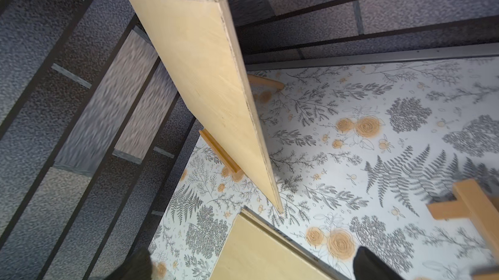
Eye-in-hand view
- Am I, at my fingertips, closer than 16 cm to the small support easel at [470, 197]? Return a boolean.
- False
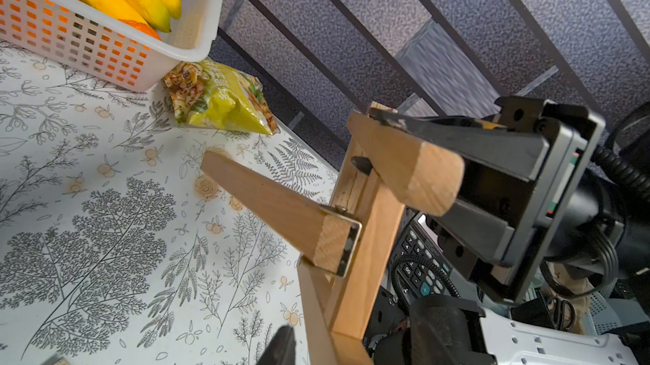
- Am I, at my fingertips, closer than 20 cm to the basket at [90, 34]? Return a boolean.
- False
